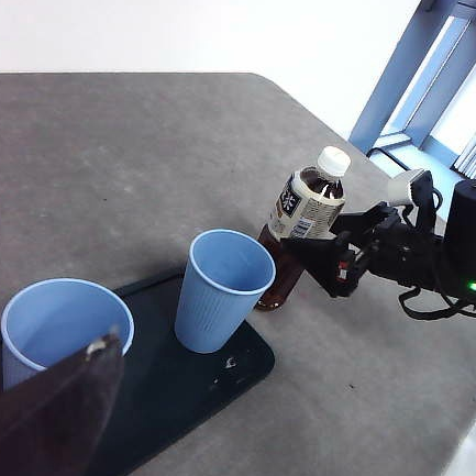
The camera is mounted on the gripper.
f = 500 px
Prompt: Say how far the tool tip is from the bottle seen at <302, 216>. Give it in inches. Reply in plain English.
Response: Straight-line range from the fingertips to the bottle seen at <302, 216>: 15.6 inches.

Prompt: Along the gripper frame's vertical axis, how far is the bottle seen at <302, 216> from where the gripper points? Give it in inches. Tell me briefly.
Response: The gripper should go 3.9 inches down.

